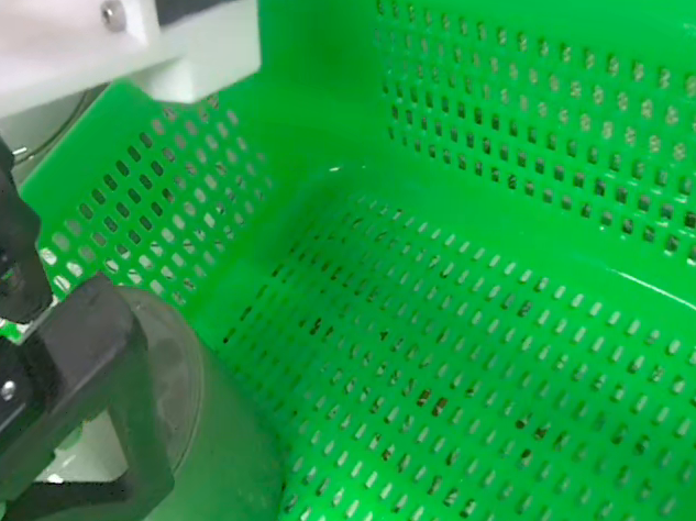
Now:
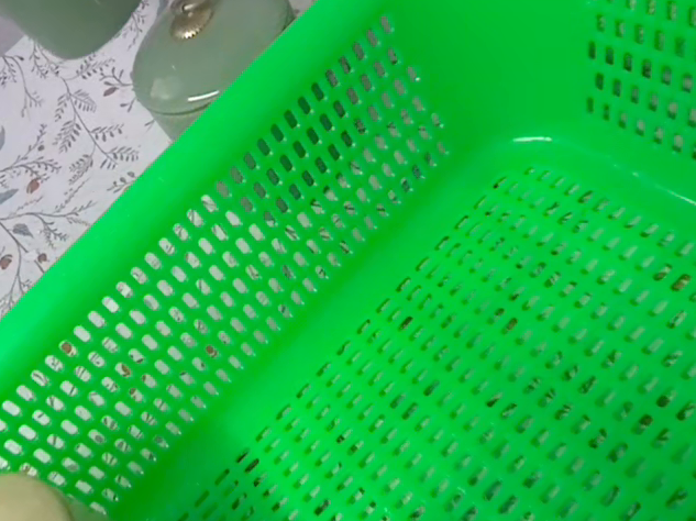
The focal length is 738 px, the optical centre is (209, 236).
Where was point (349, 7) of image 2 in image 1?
hidden
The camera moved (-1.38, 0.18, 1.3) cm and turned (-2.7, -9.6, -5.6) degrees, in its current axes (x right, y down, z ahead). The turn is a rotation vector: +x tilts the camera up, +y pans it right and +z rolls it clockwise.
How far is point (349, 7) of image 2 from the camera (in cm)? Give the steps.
In image 1: hidden, so can't triangulate
Depth: about 28.4 cm
